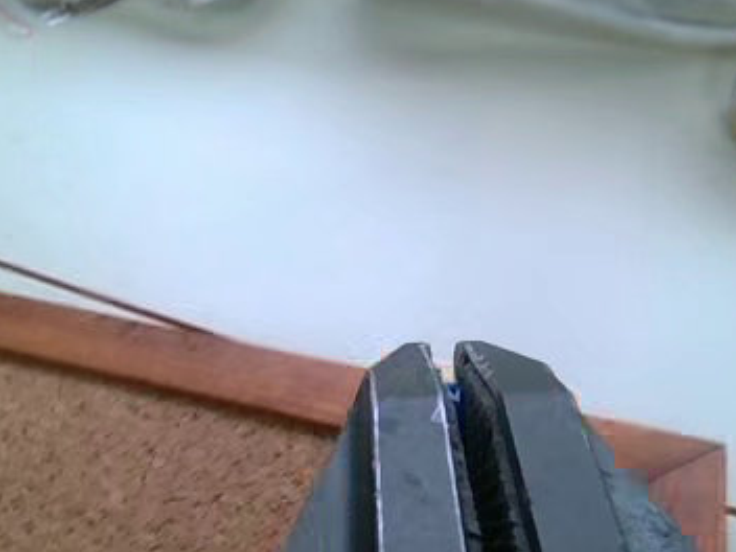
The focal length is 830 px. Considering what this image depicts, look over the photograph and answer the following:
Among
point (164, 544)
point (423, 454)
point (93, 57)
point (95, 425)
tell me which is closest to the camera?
point (423, 454)

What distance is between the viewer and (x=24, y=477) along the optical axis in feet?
0.528

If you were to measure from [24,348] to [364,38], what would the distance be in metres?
0.214

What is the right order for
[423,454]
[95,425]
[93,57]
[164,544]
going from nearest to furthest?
[423,454] → [164,544] → [95,425] → [93,57]

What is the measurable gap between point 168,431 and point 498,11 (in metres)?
0.264

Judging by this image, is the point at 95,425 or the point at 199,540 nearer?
the point at 199,540

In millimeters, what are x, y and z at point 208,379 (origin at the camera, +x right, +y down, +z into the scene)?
(-35, 23, 181)

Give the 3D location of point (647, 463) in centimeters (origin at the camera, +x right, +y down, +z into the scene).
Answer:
(5.8, 3.9, 17.0)

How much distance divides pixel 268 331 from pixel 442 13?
0.697 feet

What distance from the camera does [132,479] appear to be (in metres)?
0.160

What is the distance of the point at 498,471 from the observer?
7.0 centimetres

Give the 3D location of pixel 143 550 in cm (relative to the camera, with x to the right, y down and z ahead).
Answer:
(-4.2, 5.1, 14.8)

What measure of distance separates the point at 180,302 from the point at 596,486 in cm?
16.6

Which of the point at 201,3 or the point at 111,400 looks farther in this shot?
the point at 201,3

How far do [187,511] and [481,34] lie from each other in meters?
0.261

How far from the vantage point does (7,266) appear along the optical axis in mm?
230

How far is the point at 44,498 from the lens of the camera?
15.7 cm

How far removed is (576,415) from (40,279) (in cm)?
18.5

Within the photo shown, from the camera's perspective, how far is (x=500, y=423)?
75 mm

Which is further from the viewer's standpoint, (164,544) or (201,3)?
(201,3)

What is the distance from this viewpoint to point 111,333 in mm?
192

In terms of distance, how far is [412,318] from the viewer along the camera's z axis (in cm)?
21.5

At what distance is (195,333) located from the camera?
0.193 m
